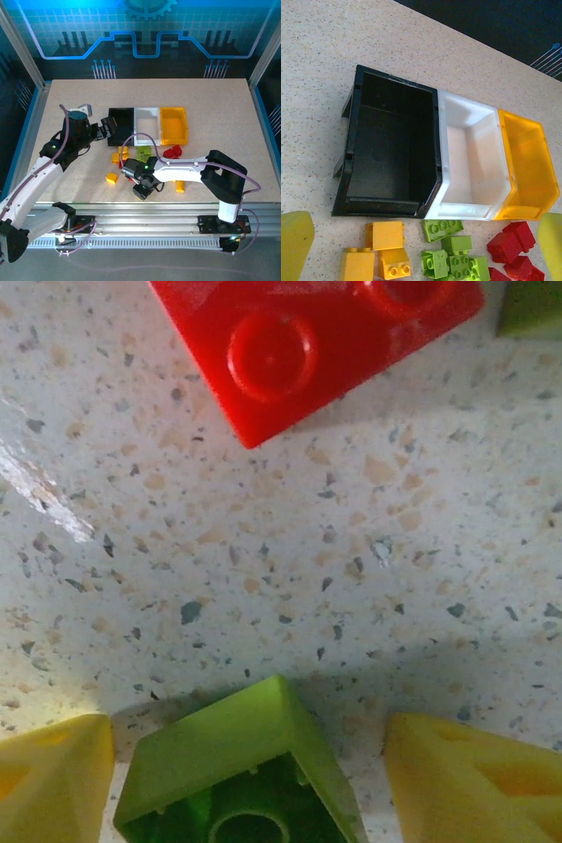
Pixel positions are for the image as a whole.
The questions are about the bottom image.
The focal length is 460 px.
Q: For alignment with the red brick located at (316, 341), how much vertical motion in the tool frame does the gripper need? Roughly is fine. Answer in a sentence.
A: Measured in the wrist cam image, the red brick located at (316, 341)'s vertical distance from the end effector's aim line is 0.07 m up.
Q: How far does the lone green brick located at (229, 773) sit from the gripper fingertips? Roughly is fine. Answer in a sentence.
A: Distance from the claw tips to the lone green brick located at (229, 773) is estimated at 0.02 m.
